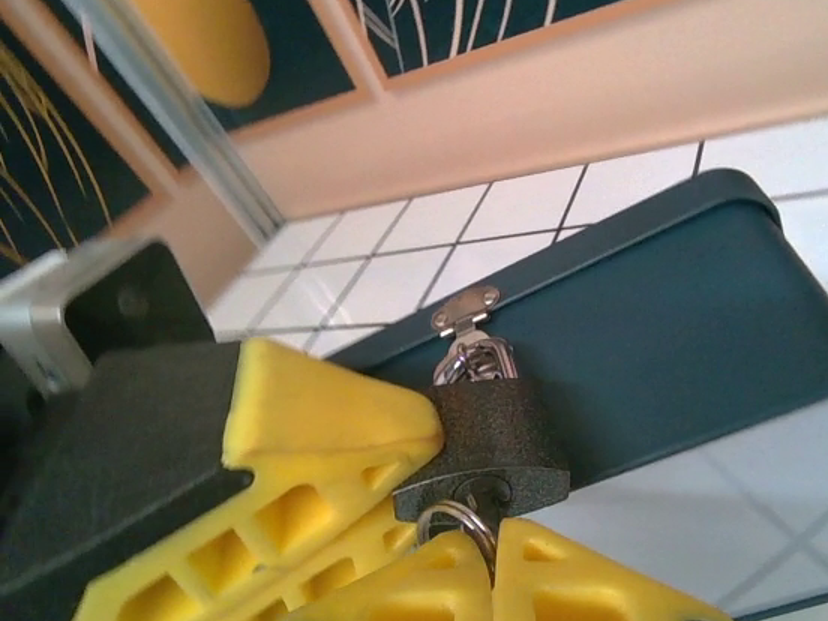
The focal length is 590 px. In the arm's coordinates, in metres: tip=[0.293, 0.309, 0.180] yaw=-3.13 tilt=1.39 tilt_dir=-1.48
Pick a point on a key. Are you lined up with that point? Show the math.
Key: at (462, 519)
Going straight down, the gripper lands: below the image
Gap right in the image ≈ -0.004 m
Gap up in the image ≈ 0.006 m
Image right, in the arm's axes = (cos(yaw), sin(yaw)) = (cos(-3.13), sin(-3.13)) = (-1.000, -0.012)
Image up, in the arm's axes = (-sin(yaw), cos(yaw)) = (0.012, -1.000)
Move = gap right × image right + gap up × image up = -0.004 × (-1.000, -0.012) + 0.006 × (0.012, -1.000) = (0.004, -0.006) m
Goal = tip + move = (0.293, 0.309) + (0.004, -0.006) = (0.297, 0.303) m
Length of the move = √(0.004² + (-0.006)²) = 0.007 m
Lined up (within 0.02 m)? 0.007 < 0.02, so yes
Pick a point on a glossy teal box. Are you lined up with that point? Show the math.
Glossy teal box: at (692, 323)
Going straight down, the gripper lands: below the image
Gap right in the image ≈ 0.044 m
Gap up in the image ≈ 0.053 m
Image right, in the arm's axes = (cos(yaw), sin(yaw)) = (cos(-3.13), sin(-3.13)) = (-1.000, -0.012)
Image up, in the arm's axes = (-sin(yaw), cos(yaw)) = (0.012, -1.000)
Move = gap right × image right + gap up × image up = 0.044 × (-1.000, -0.012) + 0.053 × (0.012, -1.000) = (-0.043, -0.054) m
Goal = tip + move = (0.293, 0.309) + (-0.043, -0.054) = (0.250, 0.255) m
Length of the move = √((-0.043)² + (-0.054)²) = 0.069 m
Lined up (within 0.02 m)? 0.069 ≥ 0.02, so no
